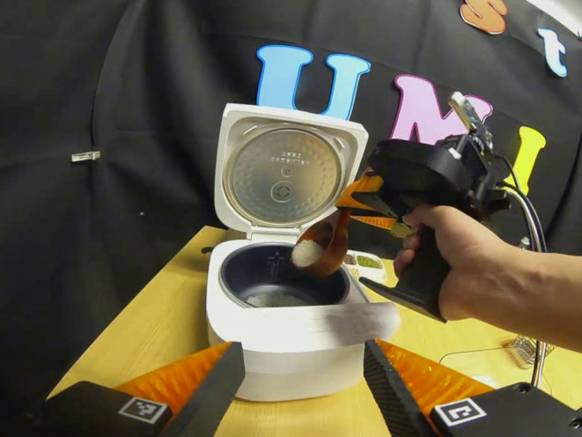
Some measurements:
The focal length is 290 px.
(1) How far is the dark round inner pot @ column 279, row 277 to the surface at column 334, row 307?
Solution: 232 millimetres
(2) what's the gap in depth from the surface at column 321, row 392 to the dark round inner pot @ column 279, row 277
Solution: 213 millimetres
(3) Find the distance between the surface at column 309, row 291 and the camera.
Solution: 510 millimetres
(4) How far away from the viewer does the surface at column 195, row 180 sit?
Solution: 824 millimetres
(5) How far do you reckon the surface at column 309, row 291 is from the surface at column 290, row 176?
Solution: 241 millimetres
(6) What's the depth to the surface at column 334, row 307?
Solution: 308 millimetres
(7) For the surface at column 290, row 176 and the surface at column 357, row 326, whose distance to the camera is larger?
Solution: The surface at column 290, row 176
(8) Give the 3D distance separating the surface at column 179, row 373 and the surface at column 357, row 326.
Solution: 223 millimetres
